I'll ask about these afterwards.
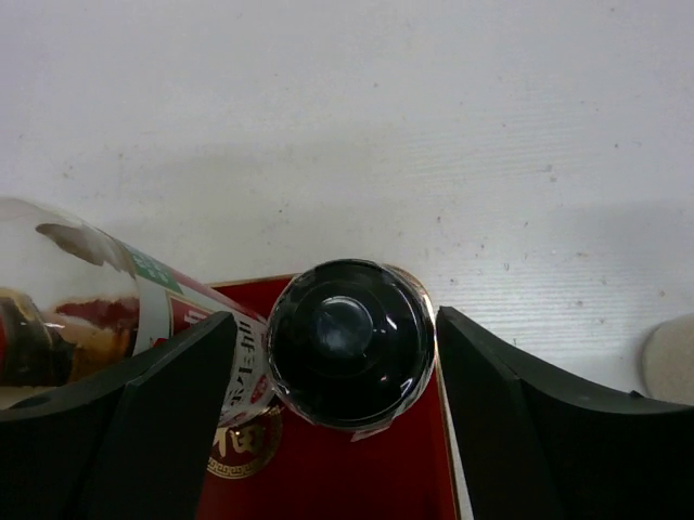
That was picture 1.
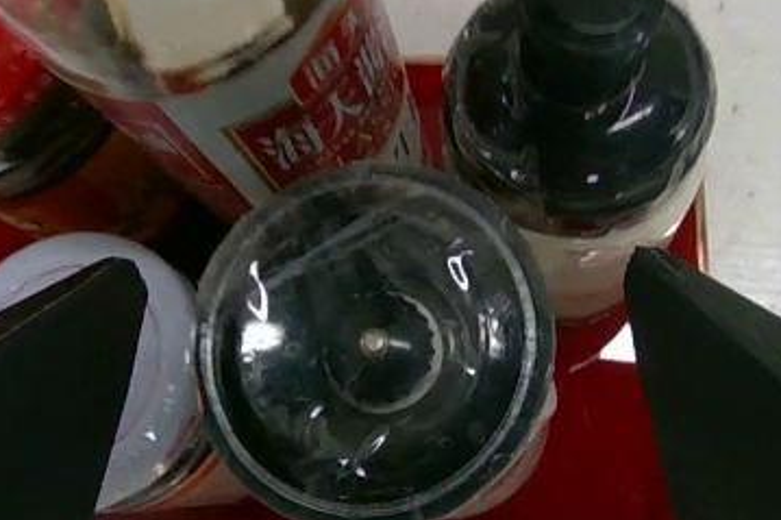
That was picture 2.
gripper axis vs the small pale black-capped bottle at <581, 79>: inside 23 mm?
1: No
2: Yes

1

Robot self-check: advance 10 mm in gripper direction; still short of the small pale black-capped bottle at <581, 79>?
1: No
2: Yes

2

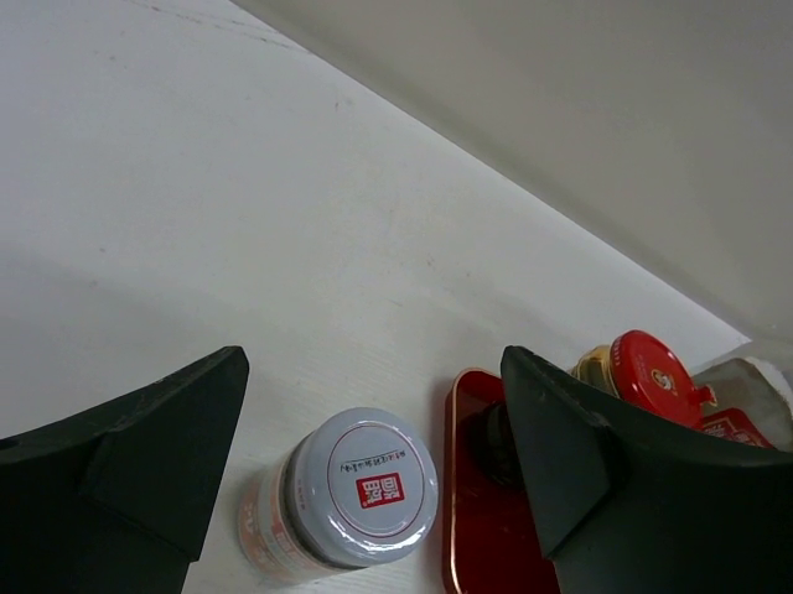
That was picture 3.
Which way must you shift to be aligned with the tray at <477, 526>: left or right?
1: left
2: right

2

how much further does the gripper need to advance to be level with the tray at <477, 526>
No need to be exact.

6 mm.

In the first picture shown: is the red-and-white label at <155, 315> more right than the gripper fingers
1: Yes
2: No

2

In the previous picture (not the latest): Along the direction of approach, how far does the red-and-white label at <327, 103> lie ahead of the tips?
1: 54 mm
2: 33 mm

2

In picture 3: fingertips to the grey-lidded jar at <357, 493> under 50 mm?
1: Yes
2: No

2

